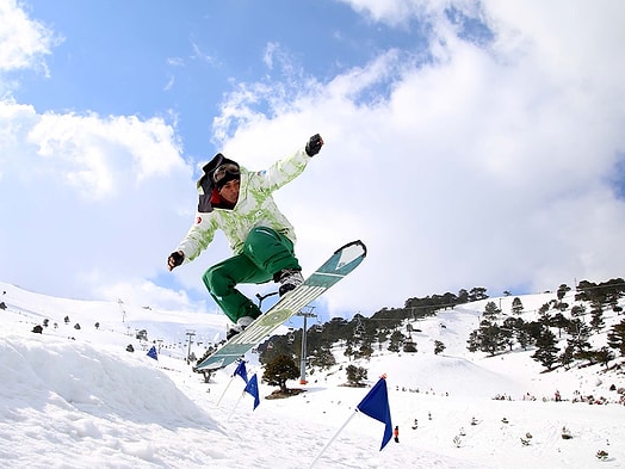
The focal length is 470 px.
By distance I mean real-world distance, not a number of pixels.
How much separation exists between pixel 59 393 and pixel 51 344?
1.21 m

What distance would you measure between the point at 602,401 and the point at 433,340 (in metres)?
34.9

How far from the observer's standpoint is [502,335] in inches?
2225

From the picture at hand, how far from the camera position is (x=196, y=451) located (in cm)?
577

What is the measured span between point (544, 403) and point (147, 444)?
2223 cm

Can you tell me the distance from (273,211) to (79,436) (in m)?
3.16

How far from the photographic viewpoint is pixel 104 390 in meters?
6.76

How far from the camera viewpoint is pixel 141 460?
15.2 feet

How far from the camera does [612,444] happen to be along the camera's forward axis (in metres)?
14.8

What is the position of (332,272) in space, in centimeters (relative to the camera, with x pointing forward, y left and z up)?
(532, -22, -43)

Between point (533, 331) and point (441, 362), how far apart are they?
15573mm

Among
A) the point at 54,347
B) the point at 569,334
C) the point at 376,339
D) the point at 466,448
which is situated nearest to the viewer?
the point at 54,347

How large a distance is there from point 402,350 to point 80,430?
2090 inches

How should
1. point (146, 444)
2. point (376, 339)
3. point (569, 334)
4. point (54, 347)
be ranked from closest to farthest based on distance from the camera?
point (146, 444) < point (54, 347) < point (569, 334) < point (376, 339)

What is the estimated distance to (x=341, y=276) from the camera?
5.52 m

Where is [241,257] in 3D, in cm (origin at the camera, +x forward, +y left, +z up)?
(589, 89, -28)

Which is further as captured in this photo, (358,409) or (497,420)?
(497,420)

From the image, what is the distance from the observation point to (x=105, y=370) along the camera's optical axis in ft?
24.0

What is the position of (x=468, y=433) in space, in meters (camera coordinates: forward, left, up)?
(17.05, -5.55, -7.11)

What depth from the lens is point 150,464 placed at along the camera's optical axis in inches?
181

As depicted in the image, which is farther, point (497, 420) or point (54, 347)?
point (497, 420)

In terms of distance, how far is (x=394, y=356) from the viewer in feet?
149
